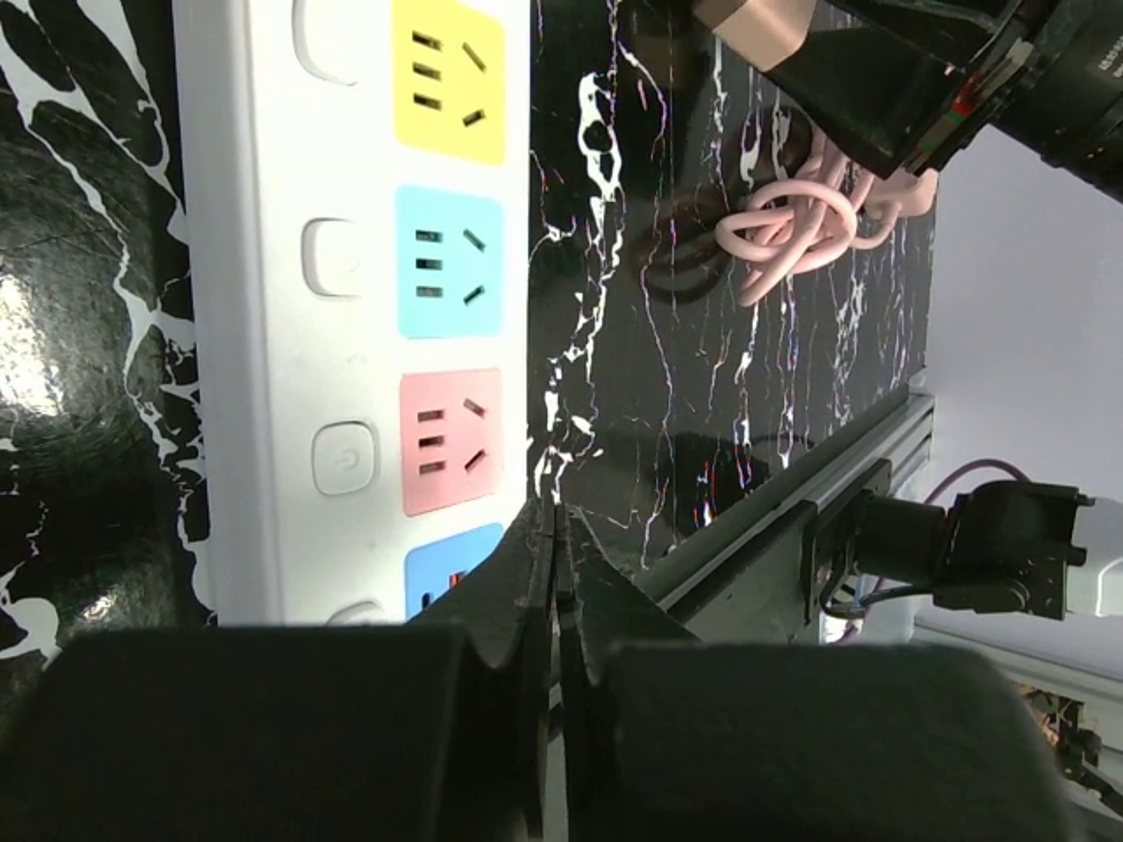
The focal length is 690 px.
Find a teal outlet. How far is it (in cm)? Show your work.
Pixel: (450, 232)
Edges: (450, 192), (450, 337)
Size in pixels = 337 - 192 = 145 px
Actual size ≈ 3.4 cm
Depth = focal length * actual size / size in pixels = 690 * 3.4 / 145 = 16.2 cm
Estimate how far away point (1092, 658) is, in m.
0.700
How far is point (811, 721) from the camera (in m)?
0.032
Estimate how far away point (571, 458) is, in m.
0.258
